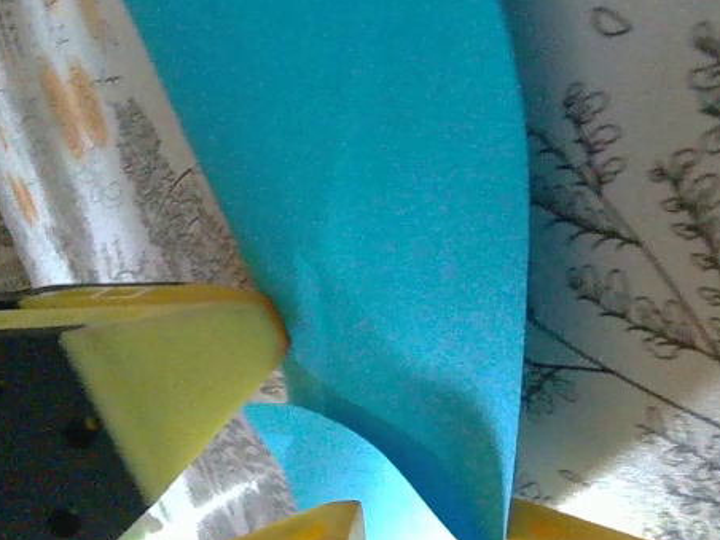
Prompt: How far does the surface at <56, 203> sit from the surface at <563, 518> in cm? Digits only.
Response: 31.8

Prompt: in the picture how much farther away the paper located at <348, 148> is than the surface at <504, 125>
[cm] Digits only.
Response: 2.5

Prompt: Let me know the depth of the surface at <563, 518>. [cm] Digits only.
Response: 7.8

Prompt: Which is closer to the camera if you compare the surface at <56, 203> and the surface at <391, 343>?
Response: surface at <391, 343>

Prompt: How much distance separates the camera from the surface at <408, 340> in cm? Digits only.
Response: 10.1

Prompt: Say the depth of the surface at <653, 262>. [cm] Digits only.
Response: 6.4

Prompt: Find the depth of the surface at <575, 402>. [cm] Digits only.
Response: 8.0

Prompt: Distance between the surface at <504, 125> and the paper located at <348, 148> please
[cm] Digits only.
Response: 3.1

